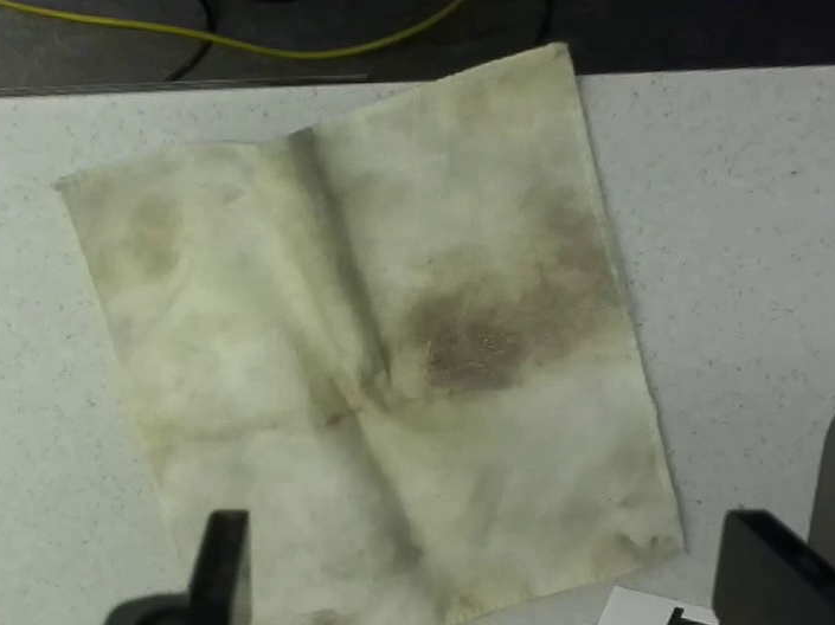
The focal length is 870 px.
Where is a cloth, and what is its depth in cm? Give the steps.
Location: (358, 282)
Opposite edges: (315, 125), (451, 623)
Apparent span = √((451 - 315)² + (623 - 125)²) = 516 px
Actual span ≈ 28.9 cm
Depth = focal length · actual span / apparent span = 870 · 28.9 / 516 = 48.7 cm
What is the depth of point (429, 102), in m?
0.42
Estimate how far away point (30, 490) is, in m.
0.49
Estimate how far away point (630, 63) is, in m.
1.24
